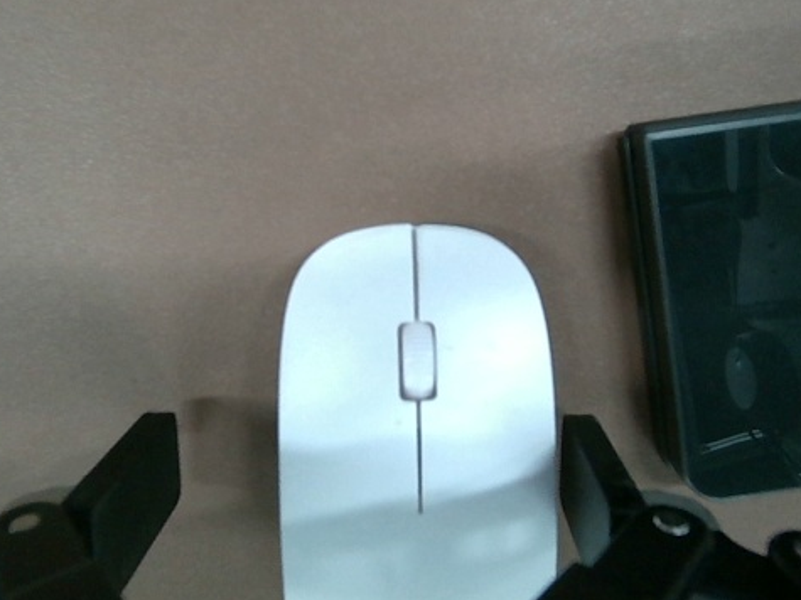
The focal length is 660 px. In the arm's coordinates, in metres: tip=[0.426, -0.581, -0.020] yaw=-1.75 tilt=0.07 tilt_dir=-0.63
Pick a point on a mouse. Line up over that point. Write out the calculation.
Mouse: pixel (415, 408)
Spot straight below the gripper: (370, 459)
Error right in the image ~ 0.010 m
Error up in the image ~ 0.024 m
Image right, in the arm's axes = (cos(yaw), sin(yaw)) = (cos(-1.75), sin(-1.75)) = (-0.178, -0.984)
Image up, in the arm's axes = (-sin(yaw), cos(yaw)) = (0.984, -0.178)
Move = error right * image right + error up * image up = 0.010 * (-0.178, -0.984) + 0.024 * (0.984, -0.178) = (0.022, -0.014) m
New position = tip + move = (0.426, -0.581) + (0.022, -0.014) = (0.448, -0.595) m
Length of the move = sqrt(0.022**2 + (-0.014)**2) = 0.026 m
Lined up before the move (within 0.02 m)? 0.026 >= 0.02, so no
